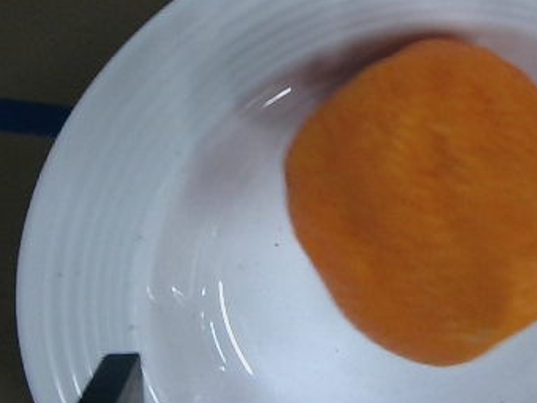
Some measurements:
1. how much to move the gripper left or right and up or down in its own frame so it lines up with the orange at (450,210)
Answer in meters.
right: 0.022 m, up: 0.033 m
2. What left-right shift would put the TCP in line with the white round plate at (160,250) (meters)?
left: 0.051 m
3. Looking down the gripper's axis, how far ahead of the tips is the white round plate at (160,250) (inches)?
1.6 in
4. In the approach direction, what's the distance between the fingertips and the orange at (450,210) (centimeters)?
1.3 cm
